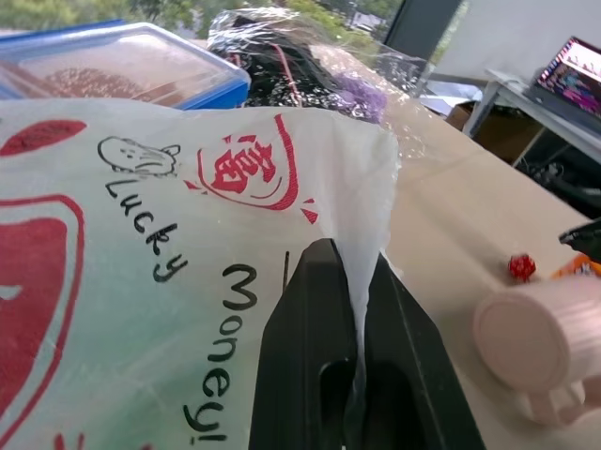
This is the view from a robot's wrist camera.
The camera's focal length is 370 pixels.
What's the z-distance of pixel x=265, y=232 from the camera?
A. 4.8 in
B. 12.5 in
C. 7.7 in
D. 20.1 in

A.

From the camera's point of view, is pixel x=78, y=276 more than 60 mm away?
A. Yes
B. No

A.

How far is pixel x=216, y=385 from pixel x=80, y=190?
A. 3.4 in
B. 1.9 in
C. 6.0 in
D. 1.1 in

A.

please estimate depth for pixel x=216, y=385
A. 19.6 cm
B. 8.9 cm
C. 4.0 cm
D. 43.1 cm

B.

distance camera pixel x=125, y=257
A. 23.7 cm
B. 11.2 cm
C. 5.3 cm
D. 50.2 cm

B.

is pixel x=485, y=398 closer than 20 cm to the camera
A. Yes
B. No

B.

